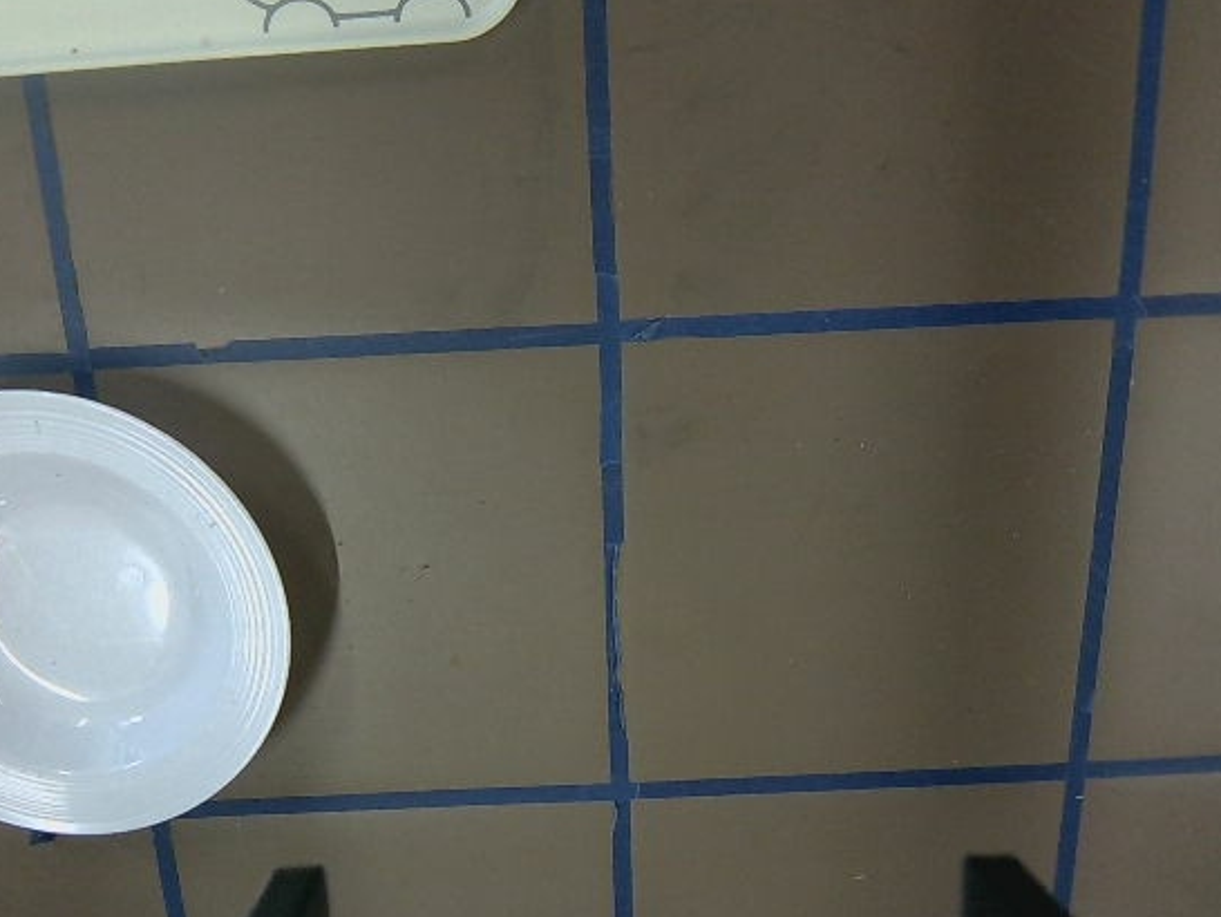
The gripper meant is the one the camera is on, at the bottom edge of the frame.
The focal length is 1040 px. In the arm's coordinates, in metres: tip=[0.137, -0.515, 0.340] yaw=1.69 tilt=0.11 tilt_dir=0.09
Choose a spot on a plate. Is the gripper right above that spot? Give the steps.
Plate: at (68, 611)
Spot straight below the gripper: (589, 472)
Error right in the image ≈ -0.256 m
Error up in the image ≈ -0.063 m
Image right, in the arm's axes = (cos(yaw), sin(yaw)) = (cos(1.69), sin(1.69)) = (-0.119, 0.993)
Image up, in the arm's axes = (-sin(yaw), cos(yaw)) = (-0.993, -0.119)
Move = error right * image right + error up * image up = -0.256 * (-0.119, 0.993) + (-0.063) * (-0.993, -0.119) = (0.093, -0.247) m
Goal = tip + move = (0.137, -0.515) + (0.093, -0.247) = (0.230, -0.762) m
Distance to move = sqrt(0.093^2 + (-0.247)^2) = 0.264 m
Lined up (within 0.02 m)? 0.264 >= 0.02, so no
